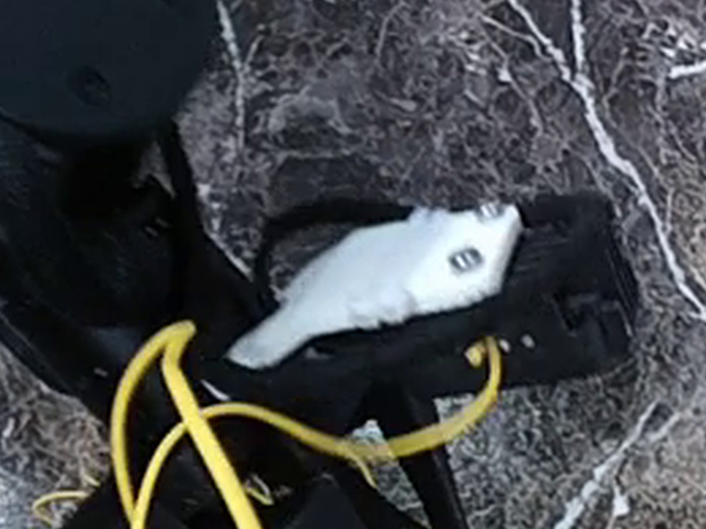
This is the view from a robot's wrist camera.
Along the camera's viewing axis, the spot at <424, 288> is 8.0in out.
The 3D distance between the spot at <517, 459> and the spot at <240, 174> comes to 7.1in.
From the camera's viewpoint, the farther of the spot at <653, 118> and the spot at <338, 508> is the spot at <653, 118>.
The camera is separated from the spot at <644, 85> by 18.0in.
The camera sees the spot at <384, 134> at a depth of 17.4in.
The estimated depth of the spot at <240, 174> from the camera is 17.0in.
